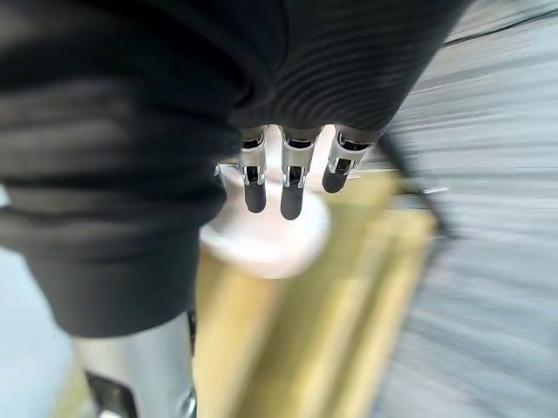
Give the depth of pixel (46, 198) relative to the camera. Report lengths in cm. 4.3 cm
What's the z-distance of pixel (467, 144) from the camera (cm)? 59.6 cm
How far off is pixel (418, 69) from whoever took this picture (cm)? 6.1 cm
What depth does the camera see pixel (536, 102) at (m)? 0.526 m
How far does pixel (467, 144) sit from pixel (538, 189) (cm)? 17.0 cm
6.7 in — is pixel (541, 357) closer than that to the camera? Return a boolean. false
